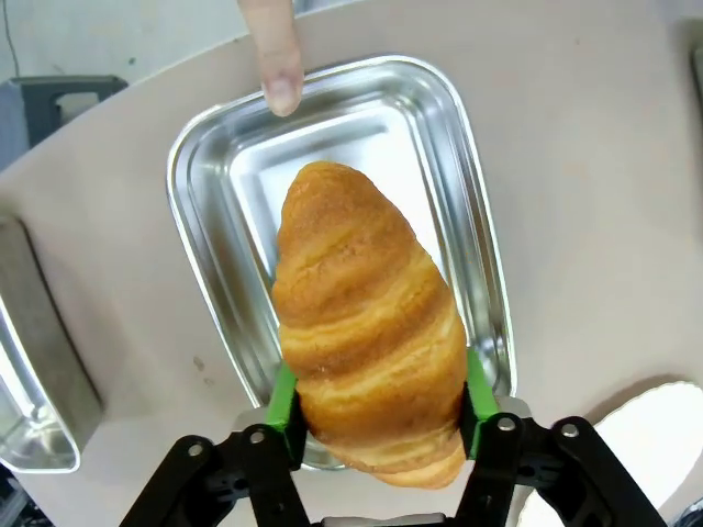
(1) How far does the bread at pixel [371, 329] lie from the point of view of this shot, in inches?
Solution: That's 4.3 in.
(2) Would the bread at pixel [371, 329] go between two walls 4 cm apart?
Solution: No
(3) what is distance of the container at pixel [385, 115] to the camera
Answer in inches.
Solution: That's 7.6 in.
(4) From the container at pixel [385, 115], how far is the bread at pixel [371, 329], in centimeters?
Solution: 12.8 cm
